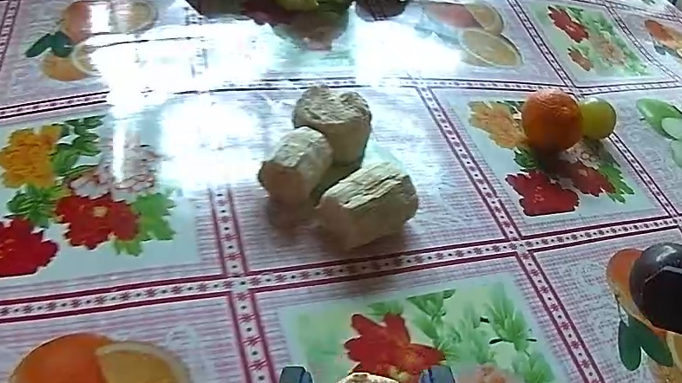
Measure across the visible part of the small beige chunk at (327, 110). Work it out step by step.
True size ~ 3.6 cm
Opposite edges: (305, 90), (365, 144)
Size in the image = sqrt((365 - 305)**2 + (144 - 90)**2) = 81 px
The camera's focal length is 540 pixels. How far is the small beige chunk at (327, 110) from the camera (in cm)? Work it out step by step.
Depth = focal length * true size / size in the image = 540 * 3.6 / 81 = 24.0 cm
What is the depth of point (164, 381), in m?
0.160
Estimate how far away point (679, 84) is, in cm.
37.0
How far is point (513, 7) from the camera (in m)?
0.385
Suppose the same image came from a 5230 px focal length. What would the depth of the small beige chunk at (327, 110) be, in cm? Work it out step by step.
Depth = focal length * true size / size in the image = 5230 * 3.6 / 81 = 232.4 cm
